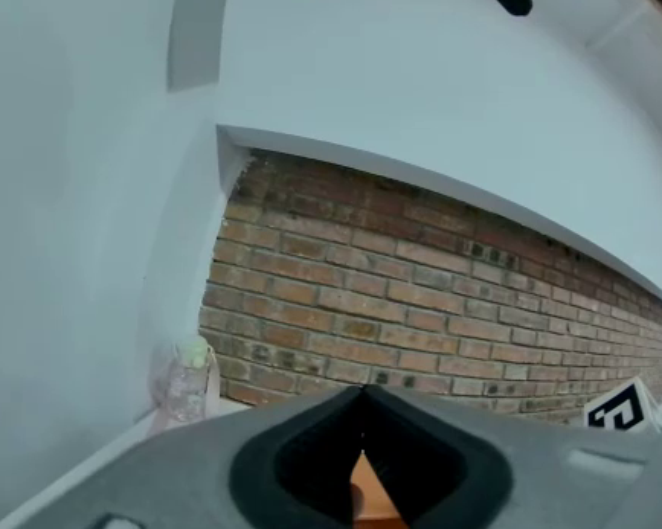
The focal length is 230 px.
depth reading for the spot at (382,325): 57.5 cm
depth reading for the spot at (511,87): 52.4 cm
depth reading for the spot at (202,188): 51.0 cm
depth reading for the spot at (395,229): 60.9 cm
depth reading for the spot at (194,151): 45.0 cm
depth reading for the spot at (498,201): 49.9 cm
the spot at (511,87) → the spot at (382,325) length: 89.3 cm
